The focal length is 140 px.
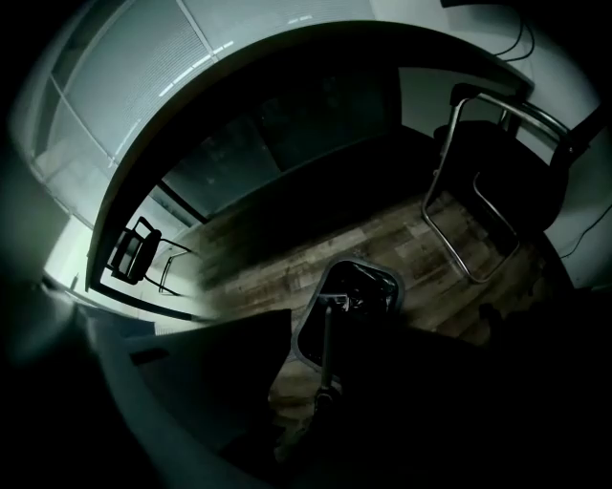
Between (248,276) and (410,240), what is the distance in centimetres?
98.5

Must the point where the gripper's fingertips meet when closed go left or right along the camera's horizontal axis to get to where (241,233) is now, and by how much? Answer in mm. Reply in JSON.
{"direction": "left", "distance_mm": 538}

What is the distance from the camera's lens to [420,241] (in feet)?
2.078

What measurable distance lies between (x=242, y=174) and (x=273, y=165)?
0.309m

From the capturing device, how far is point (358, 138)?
1.206 m

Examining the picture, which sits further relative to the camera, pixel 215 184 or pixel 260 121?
pixel 215 184

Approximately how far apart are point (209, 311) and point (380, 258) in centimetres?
115.3

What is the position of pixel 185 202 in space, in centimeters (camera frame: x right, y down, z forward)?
(-124.0, -37.6, 119.9)

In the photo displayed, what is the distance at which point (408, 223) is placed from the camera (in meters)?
0.704

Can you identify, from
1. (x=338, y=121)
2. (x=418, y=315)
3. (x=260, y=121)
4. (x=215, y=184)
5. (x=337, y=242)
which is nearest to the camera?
(x=418, y=315)

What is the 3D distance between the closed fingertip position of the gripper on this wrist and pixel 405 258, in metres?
0.714

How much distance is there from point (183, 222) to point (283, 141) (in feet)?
4.821

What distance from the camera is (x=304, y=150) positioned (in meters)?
1.209

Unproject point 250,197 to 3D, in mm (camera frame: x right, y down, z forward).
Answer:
(-581, -432, 1381)

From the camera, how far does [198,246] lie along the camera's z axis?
50.92 inches

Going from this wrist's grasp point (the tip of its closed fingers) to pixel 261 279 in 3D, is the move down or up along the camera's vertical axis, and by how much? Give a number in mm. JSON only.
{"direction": "down", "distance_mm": 193}

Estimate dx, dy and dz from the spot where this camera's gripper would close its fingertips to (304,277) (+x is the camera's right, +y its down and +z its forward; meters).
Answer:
(-0.007, 0.152, 0.656)

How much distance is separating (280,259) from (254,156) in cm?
94.4

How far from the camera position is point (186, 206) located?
1220mm

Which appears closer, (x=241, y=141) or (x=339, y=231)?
(x=339, y=231)

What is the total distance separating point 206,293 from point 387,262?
125.1 centimetres

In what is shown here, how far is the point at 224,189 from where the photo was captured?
1.283 m

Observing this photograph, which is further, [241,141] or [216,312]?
[241,141]

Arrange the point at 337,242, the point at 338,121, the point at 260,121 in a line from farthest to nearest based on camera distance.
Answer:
the point at 338,121 → the point at 260,121 → the point at 337,242

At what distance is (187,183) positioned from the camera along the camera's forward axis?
1.095 metres

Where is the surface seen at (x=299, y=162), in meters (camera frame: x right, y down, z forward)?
(-0.071, -0.744, 1.299)

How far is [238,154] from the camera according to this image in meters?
1.070
